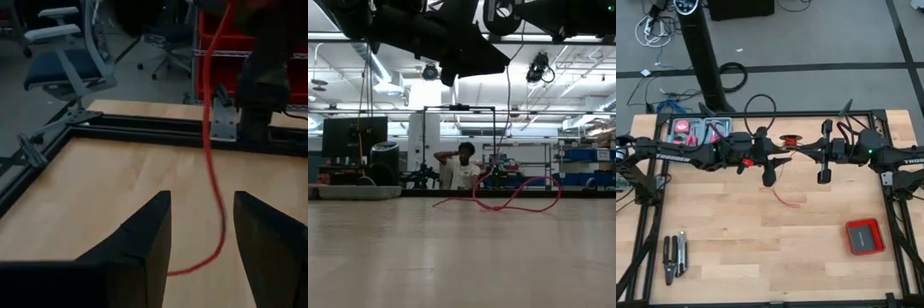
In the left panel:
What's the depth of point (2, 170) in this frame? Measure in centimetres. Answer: 179.2 centimetres
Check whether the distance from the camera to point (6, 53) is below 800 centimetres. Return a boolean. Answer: true
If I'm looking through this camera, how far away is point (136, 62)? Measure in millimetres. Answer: 3365 millimetres
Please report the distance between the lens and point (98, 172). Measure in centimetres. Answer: 48.8 centimetres
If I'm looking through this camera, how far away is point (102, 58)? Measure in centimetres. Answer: 164.0 centimetres
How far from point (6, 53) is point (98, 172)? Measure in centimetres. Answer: 409.6 centimetres
